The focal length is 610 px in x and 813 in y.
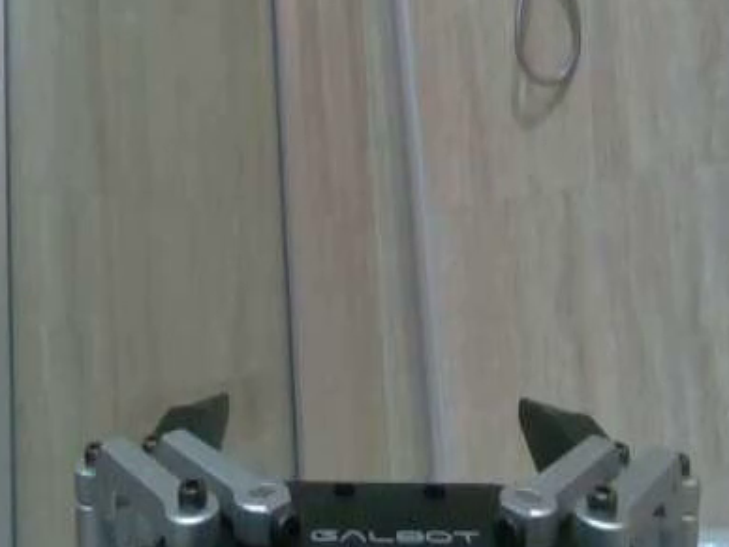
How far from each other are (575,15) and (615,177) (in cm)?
23.8

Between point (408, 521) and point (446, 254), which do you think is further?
point (446, 254)

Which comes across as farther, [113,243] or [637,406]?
[637,406]

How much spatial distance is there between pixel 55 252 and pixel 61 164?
0.229 ft

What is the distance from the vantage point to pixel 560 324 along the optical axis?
1120 mm

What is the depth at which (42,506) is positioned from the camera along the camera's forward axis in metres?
0.605

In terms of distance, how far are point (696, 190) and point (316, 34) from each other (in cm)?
68.7

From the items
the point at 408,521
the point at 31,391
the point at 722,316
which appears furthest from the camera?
the point at 722,316

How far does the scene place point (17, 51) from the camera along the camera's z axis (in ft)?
1.989

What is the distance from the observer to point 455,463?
47.38 inches

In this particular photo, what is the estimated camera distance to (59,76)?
630 mm

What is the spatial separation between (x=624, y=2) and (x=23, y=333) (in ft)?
3.345

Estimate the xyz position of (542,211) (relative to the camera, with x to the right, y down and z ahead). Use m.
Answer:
(0.327, -0.088, 1.140)

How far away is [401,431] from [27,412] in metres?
0.784

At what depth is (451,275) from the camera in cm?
121.6

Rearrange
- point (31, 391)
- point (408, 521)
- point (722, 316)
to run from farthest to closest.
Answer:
point (722, 316) → point (31, 391) → point (408, 521)

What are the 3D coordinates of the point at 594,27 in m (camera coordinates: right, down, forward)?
(0.417, -0.336, 1.103)

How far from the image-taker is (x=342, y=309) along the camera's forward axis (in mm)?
1150

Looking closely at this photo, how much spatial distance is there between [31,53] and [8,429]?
28.6 cm

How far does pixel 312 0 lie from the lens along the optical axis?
1.112 m

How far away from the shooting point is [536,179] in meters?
1.145

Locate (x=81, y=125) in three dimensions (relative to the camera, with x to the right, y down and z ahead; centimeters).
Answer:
(-29.9, -11.8, 62.9)

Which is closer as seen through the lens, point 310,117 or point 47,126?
point 47,126
